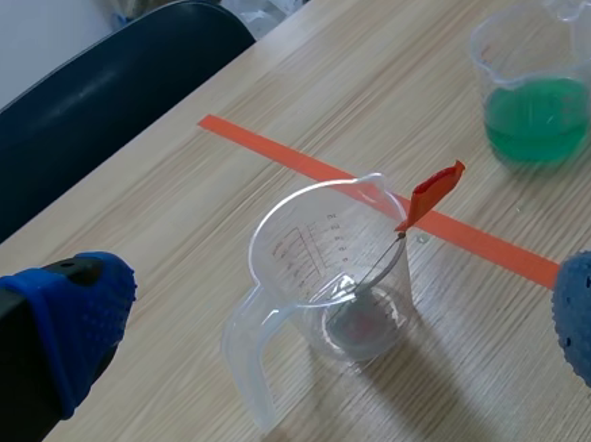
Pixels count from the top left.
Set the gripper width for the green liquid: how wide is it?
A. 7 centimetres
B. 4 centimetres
A

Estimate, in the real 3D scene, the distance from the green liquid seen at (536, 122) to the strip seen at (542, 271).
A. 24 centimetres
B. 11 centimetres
B

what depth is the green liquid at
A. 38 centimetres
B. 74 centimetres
A

